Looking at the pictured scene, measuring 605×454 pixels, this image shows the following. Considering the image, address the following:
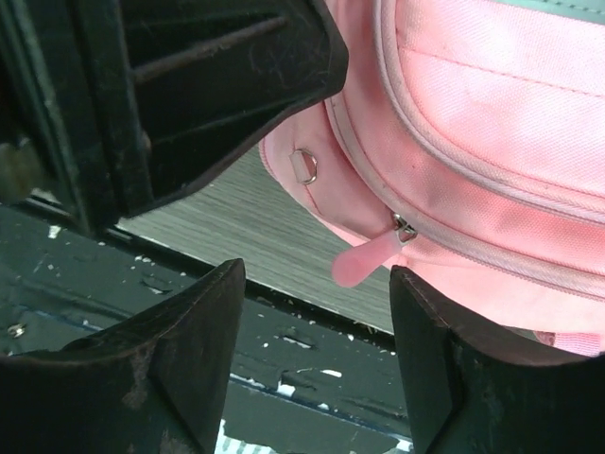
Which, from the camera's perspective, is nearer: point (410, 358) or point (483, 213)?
point (410, 358)

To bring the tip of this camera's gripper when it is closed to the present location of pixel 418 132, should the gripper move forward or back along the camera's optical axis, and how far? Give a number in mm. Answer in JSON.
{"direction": "back", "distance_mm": 26}

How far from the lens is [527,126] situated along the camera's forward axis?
12.0 cm

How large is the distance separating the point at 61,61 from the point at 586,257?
159mm

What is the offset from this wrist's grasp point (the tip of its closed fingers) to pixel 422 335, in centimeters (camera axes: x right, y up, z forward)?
(2.5, -1.0, -5.0)

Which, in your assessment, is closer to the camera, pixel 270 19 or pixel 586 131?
pixel 270 19

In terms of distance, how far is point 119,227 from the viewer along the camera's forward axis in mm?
254

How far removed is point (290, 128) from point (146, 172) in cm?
10.1

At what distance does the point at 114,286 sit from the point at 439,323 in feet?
0.752

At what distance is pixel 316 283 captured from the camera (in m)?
0.259

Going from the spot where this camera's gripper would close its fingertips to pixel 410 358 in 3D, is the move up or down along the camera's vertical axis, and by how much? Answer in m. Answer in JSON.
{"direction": "down", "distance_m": 0.020}

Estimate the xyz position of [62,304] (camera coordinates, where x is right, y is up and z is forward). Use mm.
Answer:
(-152, -49, 266)

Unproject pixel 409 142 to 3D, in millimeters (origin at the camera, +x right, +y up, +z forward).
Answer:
(36, 29, 136)

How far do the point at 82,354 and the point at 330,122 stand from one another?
112 millimetres

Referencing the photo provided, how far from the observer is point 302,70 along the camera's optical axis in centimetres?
10.5

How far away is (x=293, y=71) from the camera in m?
0.102

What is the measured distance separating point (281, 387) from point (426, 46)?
9.24 inches

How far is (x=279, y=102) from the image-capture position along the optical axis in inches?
4.05

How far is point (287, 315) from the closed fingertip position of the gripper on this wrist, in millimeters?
123

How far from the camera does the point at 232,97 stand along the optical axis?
0.294ft

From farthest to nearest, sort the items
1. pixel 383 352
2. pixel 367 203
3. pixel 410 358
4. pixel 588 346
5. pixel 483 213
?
pixel 383 352 > pixel 588 346 > pixel 367 203 > pixel 483 213 > pixel 410 358

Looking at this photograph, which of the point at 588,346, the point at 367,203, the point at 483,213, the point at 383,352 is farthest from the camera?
the point at 383,352

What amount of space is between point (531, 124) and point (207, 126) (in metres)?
0.095

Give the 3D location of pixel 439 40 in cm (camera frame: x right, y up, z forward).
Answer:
(3.9, 5.4, 11.5)

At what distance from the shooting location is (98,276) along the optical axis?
0.858ft

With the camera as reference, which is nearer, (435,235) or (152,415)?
(152,415)

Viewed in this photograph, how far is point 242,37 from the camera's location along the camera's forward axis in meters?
0.084
